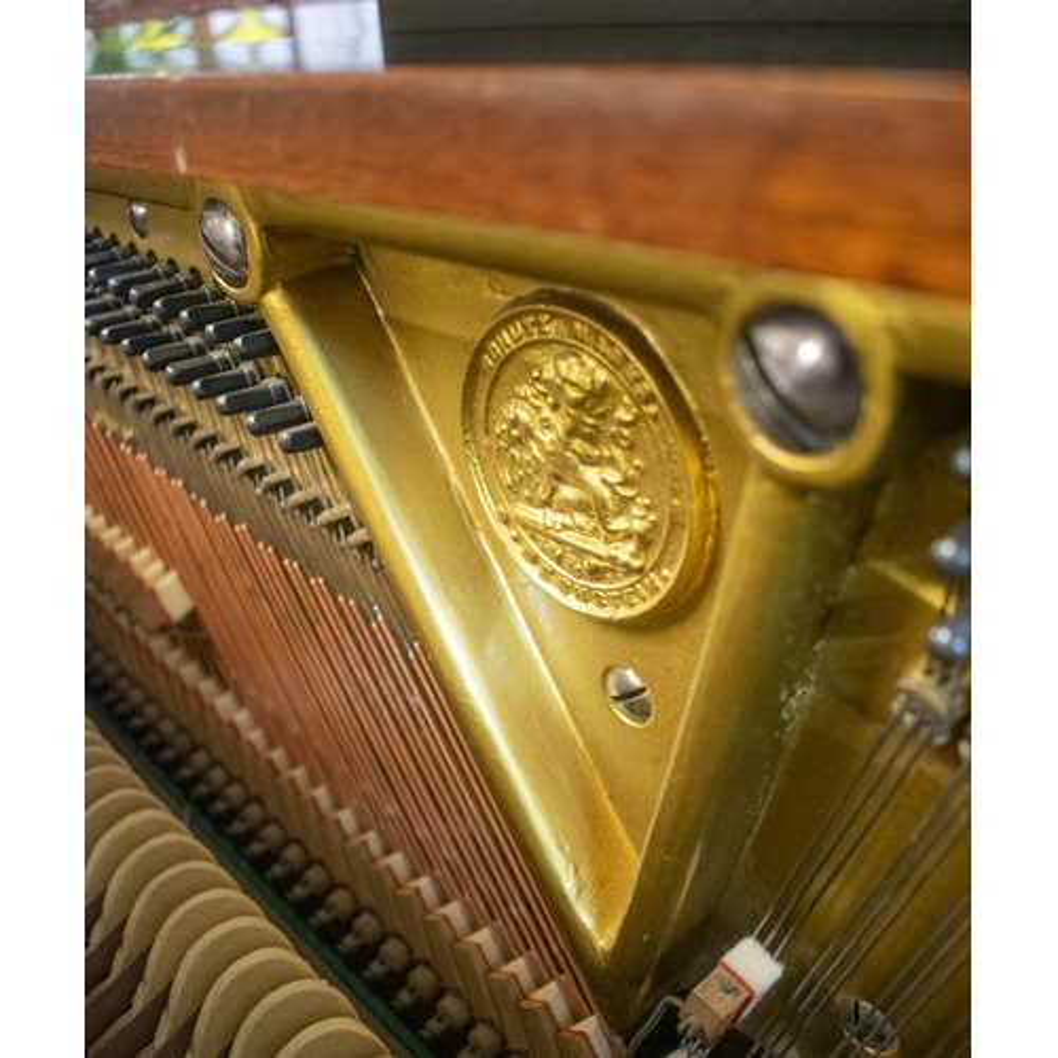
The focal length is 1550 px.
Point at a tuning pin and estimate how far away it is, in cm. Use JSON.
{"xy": [254, 398], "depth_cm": 48.0}
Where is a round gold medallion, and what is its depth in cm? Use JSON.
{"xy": [587, 458], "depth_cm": 38.3}
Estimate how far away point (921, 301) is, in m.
0.277
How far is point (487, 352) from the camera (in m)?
0.398
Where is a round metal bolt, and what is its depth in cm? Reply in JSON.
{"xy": [798, 377], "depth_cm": 29.7}
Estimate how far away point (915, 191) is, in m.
0.271
